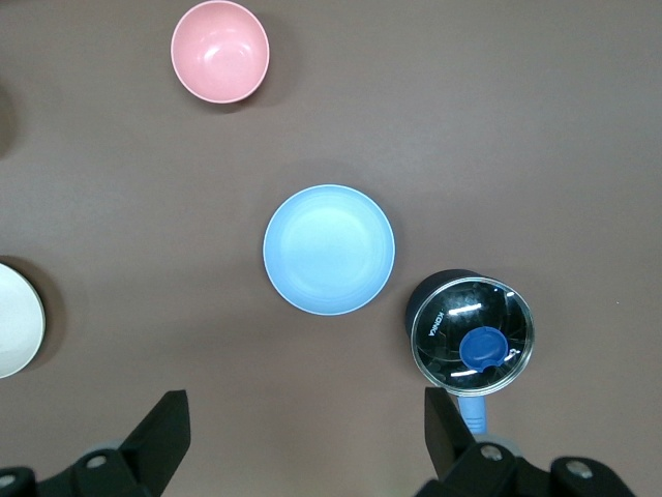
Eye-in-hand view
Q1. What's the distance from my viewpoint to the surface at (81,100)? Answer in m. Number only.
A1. 0.611

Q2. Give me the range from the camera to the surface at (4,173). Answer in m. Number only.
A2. 0.625

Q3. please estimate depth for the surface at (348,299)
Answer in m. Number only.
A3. 0.636

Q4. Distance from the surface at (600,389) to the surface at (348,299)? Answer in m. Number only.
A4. 0.443

